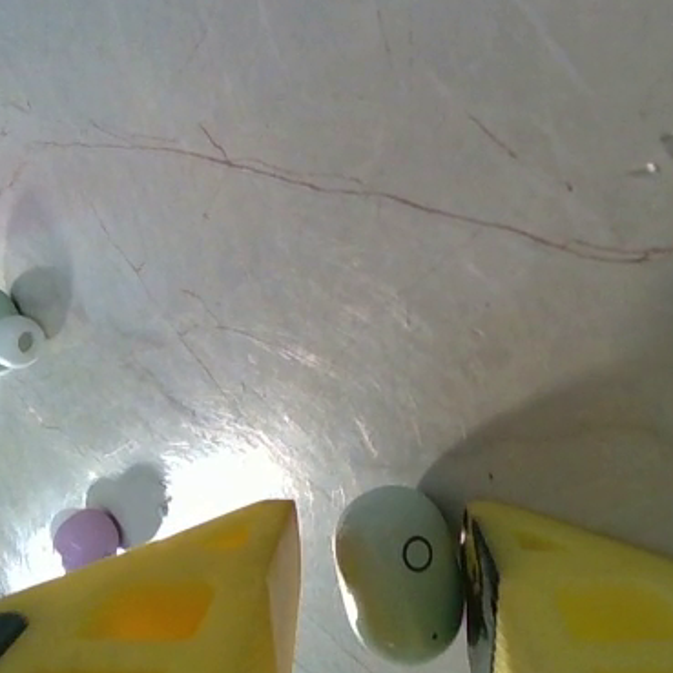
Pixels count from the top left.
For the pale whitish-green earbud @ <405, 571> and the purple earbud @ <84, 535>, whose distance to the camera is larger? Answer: the purple earbud
